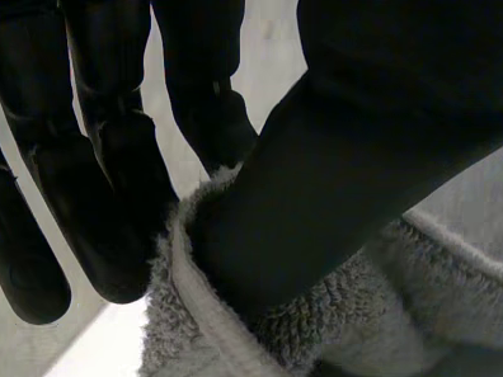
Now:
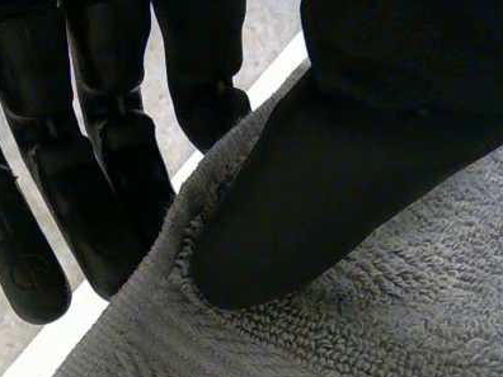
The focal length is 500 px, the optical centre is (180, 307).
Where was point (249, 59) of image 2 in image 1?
hidden
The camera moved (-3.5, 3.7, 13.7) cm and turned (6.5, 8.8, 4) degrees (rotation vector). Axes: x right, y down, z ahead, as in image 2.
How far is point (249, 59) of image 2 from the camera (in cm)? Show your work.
Match in image 1: hidden, so can't triangulate
Estimated depth ≈ 78.0 cm
